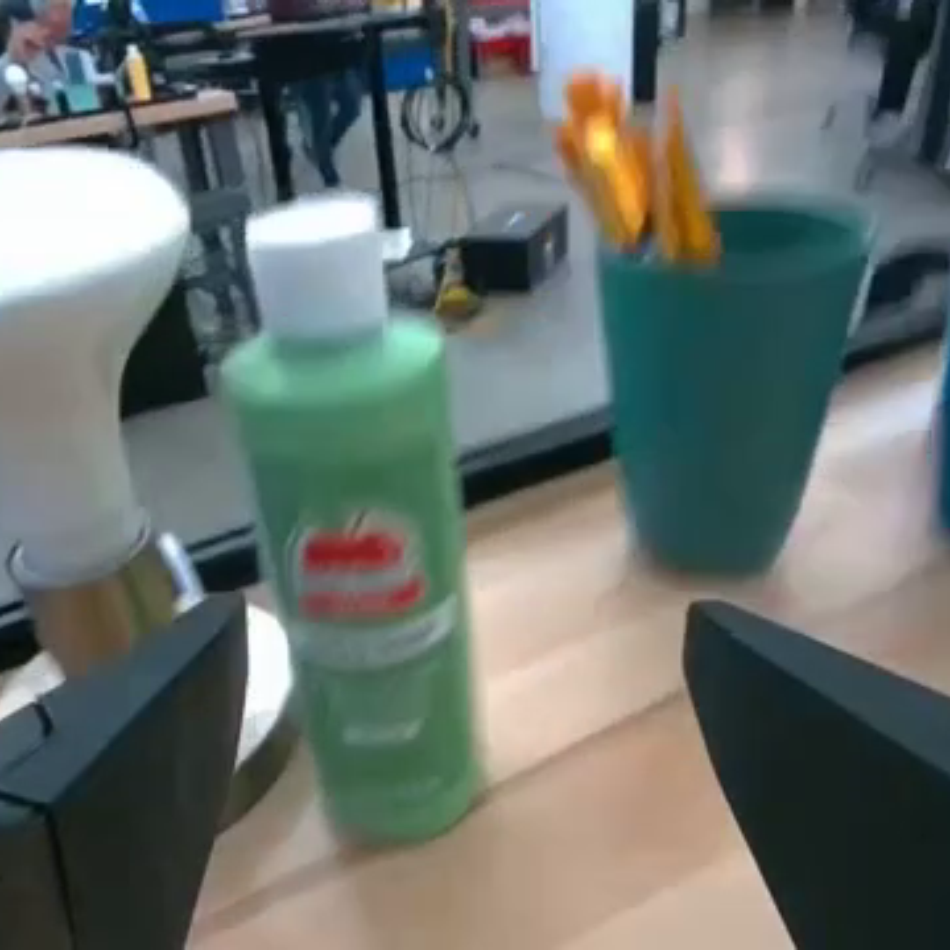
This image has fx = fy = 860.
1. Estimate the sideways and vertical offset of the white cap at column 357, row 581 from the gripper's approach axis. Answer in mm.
The gripper should go 17 mm left and 26 mm down.
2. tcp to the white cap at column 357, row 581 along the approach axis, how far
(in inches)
Something like 2.6 in.
